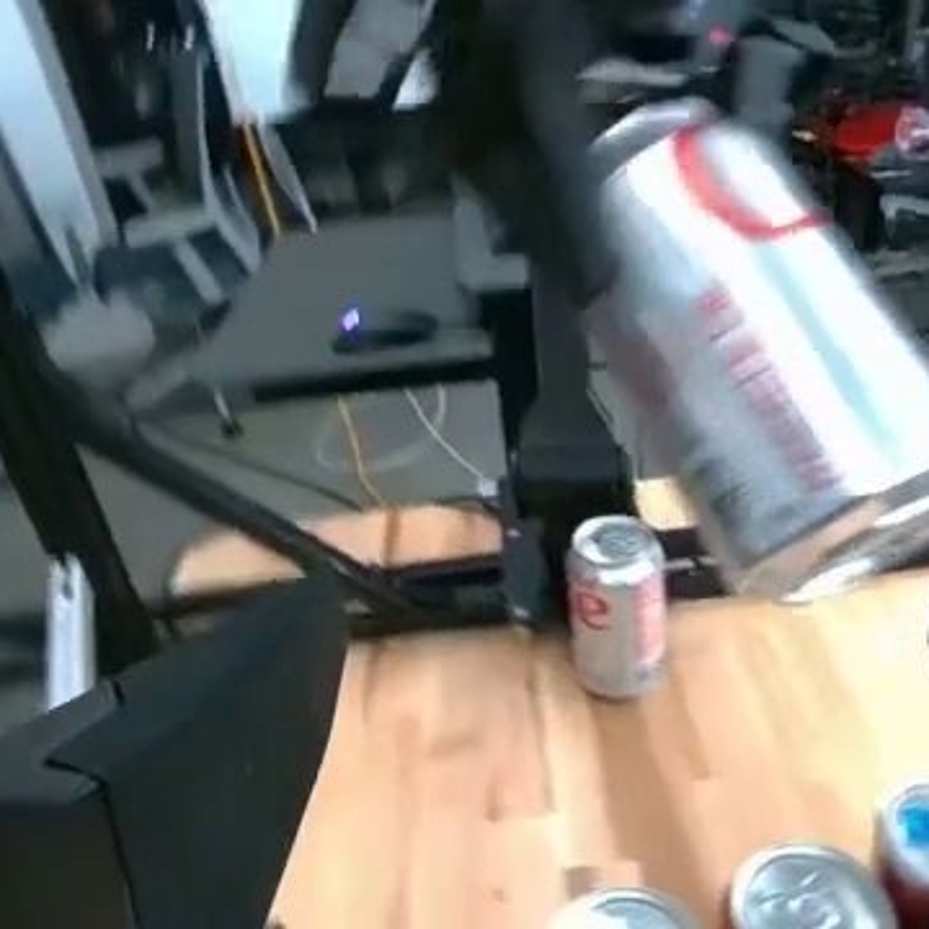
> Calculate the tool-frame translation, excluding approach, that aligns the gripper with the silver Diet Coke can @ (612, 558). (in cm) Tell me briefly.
Shift 0.9 cm right and 19.5 cm down.
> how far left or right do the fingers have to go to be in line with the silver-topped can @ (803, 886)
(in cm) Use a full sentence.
The horizontal offset in the image from the tool tip to the silver-topped can @ (803, 886) is 6.9 cm right.
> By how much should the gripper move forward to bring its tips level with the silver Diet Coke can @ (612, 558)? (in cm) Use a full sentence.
In the pointing direction, the distance still to close between the jaws and the silver Diet Coke can @ (612, 558) is 39.8 cm.
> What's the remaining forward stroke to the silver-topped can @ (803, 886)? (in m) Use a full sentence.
The forward offset of the silver-topped can @ (803, 886) from the gripper's fingertips along the tool axis is 0.131 m.
